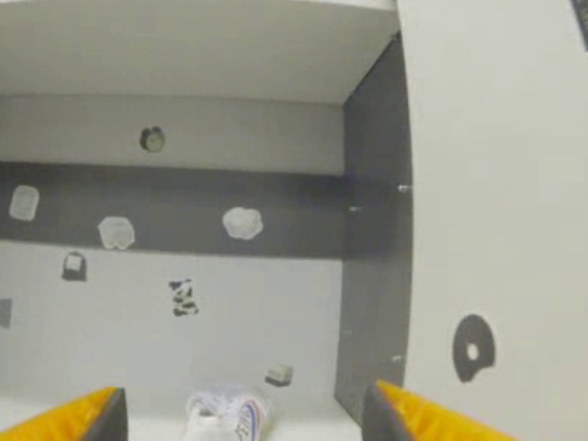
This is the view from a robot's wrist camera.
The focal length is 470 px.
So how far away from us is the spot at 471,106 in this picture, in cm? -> 24.2
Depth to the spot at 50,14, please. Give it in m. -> 0.341
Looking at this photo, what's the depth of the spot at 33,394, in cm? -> 46.7
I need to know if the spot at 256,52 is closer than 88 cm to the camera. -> yes
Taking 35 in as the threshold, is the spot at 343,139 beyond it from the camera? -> no
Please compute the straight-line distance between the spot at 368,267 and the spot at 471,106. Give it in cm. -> 27.2
